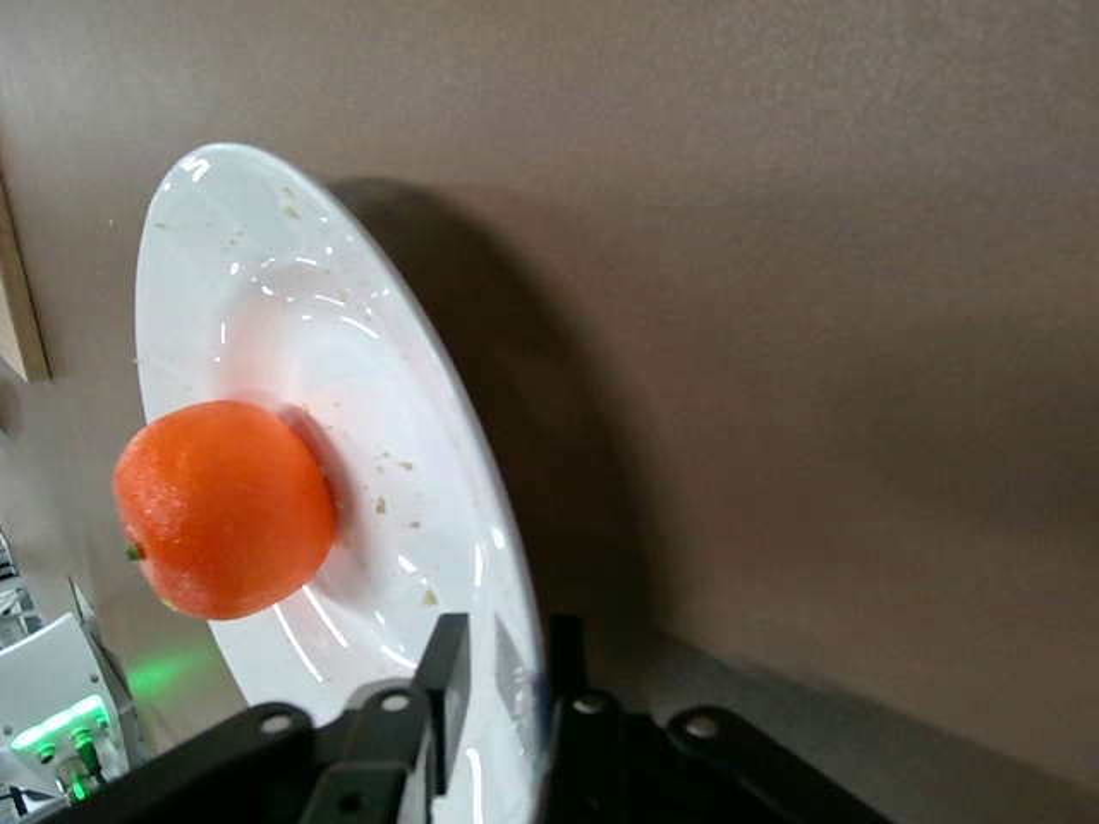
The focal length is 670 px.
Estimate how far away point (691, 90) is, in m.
0.115
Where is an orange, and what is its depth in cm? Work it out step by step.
Location: (227, 514)
Edge pixels: (190, 405), (259, 610)
Apparent size = √((259 - 190)² + (610 - 405)²) = 216 px
Actual size ≈ 6.9 cm
Distance = focal length · actual size / apparent size = 670 · 6.9 / 216 = 21.4 cm
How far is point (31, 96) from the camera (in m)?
0.389
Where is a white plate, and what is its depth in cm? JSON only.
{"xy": [272, 304], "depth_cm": 20.6}
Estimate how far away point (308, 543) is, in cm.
21.2
